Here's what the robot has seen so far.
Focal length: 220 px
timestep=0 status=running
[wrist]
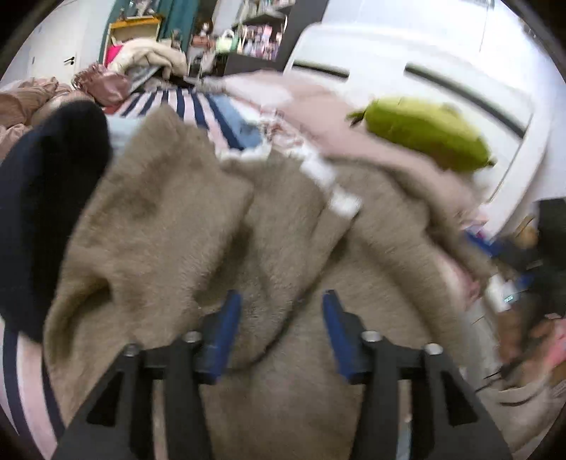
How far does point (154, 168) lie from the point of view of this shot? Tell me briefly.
Close to 0.173m.
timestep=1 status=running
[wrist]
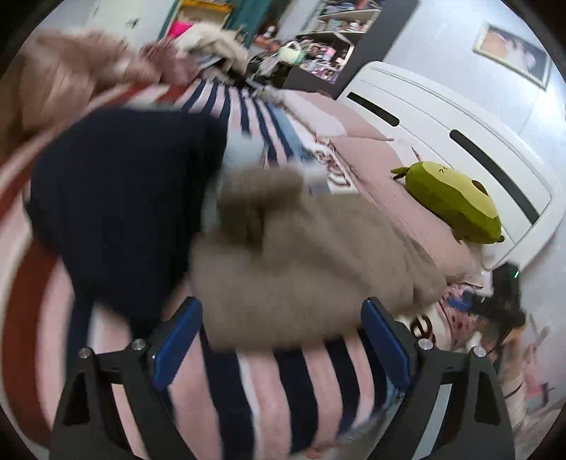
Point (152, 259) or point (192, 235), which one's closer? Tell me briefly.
Point (152, 259), it seems.
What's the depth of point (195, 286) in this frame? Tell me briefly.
I'd say 0.188m.
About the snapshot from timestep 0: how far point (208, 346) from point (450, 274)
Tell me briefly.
Estimated: 0.364m.
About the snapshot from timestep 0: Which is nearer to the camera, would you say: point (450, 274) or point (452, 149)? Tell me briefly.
Point (450, 274), by the look of it.
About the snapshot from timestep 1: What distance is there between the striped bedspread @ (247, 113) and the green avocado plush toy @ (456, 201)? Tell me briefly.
It's about 0.771m.
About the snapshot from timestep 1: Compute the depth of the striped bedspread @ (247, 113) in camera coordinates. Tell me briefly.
Estimated at 0.725m.
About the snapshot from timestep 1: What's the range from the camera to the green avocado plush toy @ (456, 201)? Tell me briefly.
Close to 0.446m.
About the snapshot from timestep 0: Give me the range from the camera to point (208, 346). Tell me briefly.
Depth: 0.074m.
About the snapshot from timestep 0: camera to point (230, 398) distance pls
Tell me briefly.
The camera is 0.105m from point (230, 398).
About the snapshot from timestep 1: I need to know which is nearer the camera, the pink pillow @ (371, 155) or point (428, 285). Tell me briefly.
Going with point (428, 285).
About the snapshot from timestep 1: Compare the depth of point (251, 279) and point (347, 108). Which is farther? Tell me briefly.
It would be point (347, 108).
